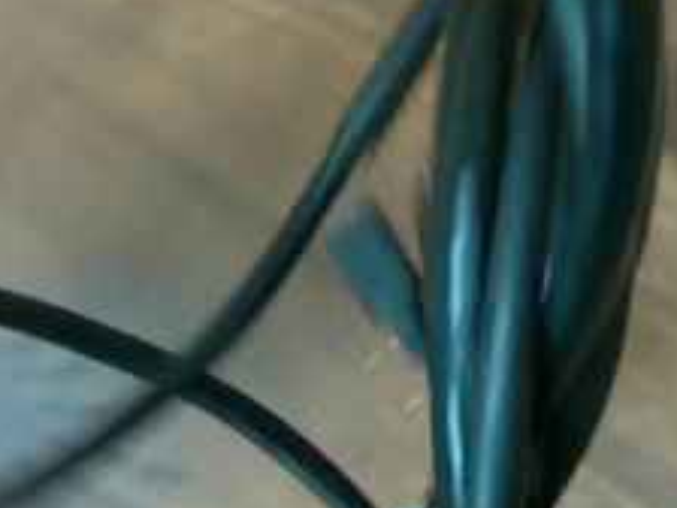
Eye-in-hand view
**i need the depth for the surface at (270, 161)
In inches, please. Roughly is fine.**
14 inches.

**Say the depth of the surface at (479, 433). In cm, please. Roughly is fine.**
8 centimetres.

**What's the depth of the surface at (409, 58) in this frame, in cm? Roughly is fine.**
30 centimetres.

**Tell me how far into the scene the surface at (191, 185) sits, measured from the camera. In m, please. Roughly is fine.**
0.37 metres.

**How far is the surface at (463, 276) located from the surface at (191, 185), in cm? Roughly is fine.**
30 centimetres.

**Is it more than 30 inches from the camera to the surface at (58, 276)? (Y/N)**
N.

